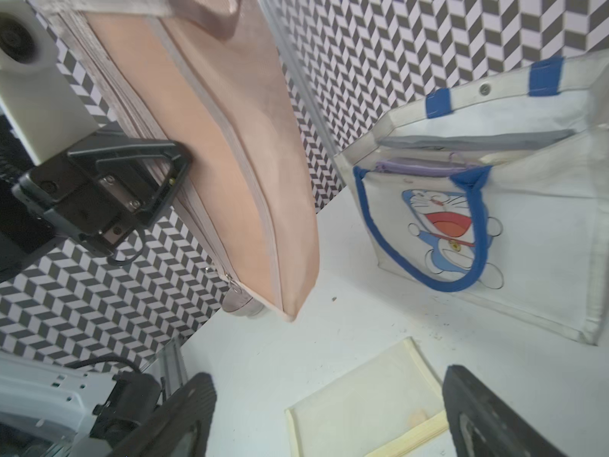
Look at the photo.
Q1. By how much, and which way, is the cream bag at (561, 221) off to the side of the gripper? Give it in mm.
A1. 218 mm to the right

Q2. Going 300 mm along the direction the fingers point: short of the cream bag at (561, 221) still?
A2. no

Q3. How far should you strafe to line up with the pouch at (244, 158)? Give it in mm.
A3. 47 mm to the left

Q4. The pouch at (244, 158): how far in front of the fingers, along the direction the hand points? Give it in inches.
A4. roughly 3.9 in

